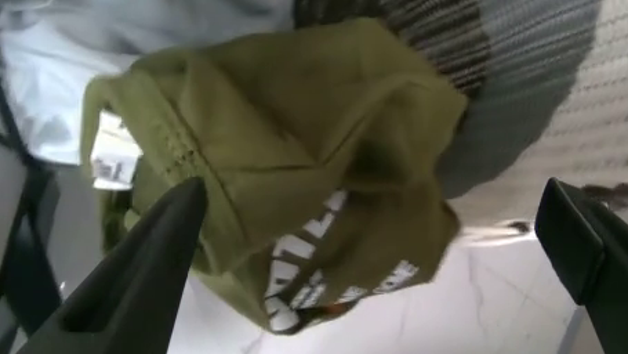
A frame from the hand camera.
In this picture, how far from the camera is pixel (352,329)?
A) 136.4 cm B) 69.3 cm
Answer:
B)
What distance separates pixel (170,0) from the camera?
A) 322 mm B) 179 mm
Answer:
B)
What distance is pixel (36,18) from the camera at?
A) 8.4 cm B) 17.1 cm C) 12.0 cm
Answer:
B)
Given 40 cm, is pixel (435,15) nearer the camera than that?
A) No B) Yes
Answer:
A)
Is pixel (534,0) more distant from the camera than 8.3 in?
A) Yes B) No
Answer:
A)
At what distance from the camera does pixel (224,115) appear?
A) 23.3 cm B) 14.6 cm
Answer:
B)
